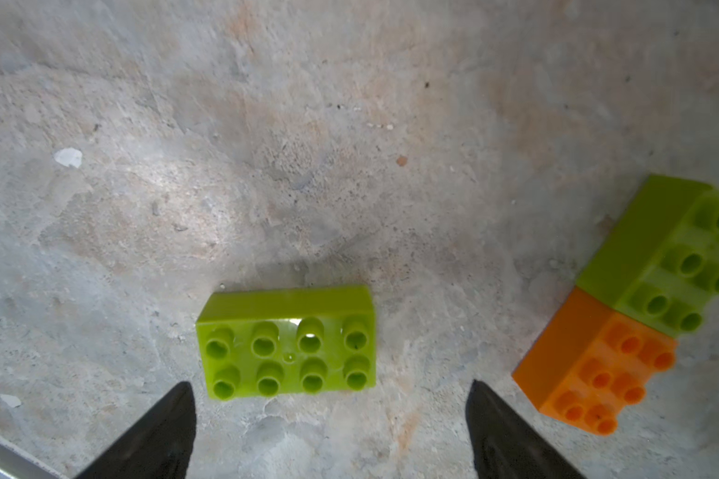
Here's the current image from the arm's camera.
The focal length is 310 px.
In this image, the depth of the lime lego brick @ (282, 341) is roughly 113 millimeters.
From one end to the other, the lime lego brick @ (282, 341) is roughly 61 millimeters.
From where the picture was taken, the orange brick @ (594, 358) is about 120 millimeters away.
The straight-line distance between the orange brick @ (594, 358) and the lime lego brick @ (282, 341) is 120 millimeters.
